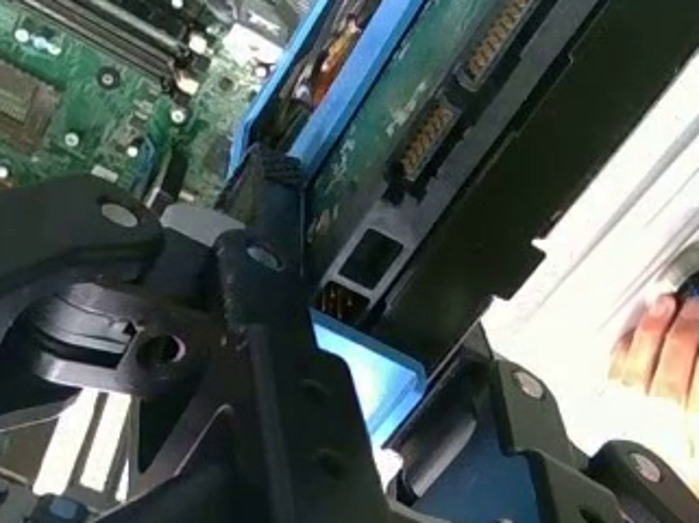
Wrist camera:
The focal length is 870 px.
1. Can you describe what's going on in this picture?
A black mechanical gripper is reaching in beside what looks like a drive with gold-coloured connector pins and blue plastic parts around it. A green circuit board fills the upper left corner. On the right, a person's fingers can be seen against a bright white area.
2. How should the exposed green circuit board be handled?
Gently, by its edges
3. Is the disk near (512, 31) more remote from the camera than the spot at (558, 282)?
No.
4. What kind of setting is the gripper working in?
Inside an opened computer
